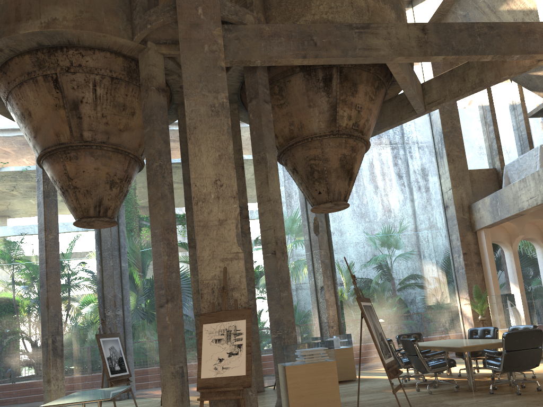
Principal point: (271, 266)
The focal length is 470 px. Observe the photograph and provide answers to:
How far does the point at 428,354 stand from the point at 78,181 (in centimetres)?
681

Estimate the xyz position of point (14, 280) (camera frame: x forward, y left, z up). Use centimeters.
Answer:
(3637, 2009, -110)

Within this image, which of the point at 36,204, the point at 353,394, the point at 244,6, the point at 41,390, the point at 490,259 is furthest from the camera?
the point at 36,204

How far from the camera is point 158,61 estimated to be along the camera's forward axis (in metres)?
8.22

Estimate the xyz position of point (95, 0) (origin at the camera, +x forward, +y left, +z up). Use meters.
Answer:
(7.71, 2.91, 4.40)

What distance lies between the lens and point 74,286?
38.5 metres

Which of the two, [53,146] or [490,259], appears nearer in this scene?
[53,146]

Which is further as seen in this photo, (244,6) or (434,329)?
(434,329)

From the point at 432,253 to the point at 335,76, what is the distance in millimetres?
47242

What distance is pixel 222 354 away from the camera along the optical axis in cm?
556

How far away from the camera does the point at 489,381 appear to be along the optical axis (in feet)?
26.1

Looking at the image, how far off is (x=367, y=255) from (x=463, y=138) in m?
19.2

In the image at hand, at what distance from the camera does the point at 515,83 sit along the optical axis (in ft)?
43.6

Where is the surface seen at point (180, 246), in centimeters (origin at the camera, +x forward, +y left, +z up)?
(4640, 905, 197)

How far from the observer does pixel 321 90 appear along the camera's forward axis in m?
8.78

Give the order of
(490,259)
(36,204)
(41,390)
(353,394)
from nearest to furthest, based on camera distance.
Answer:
(353,394), (490,259), (41,390), (36,204)

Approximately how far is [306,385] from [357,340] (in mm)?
41659

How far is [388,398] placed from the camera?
24.0 feet

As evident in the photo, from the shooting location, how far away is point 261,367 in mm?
9900

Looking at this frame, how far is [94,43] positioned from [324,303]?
300 inches

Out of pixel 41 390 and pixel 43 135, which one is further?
pixel 41 390

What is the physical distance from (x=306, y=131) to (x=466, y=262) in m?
6.08

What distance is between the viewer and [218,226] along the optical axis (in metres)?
6.33
